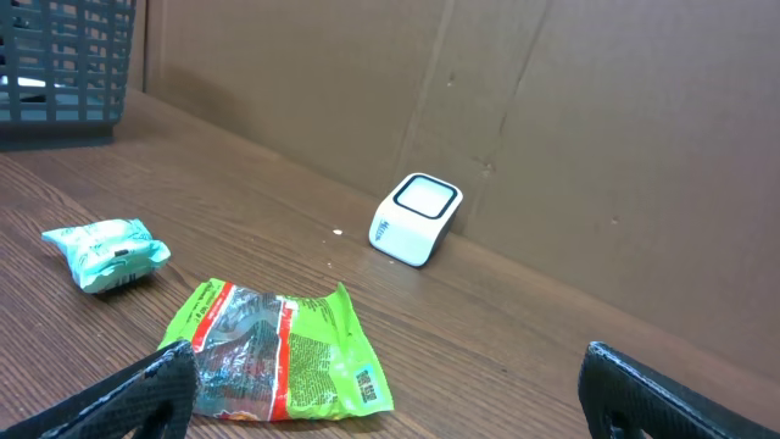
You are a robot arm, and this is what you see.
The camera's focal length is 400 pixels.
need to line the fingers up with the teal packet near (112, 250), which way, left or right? Pretty sure it's left.
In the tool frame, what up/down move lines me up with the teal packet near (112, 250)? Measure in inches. Go 3.5 in down.
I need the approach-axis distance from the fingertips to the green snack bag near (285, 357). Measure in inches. Approximately 5.9 in.
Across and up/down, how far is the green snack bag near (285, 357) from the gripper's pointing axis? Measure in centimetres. Move 7.5 cm left and 14.3 cm down.
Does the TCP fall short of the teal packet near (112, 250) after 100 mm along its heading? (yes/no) yes
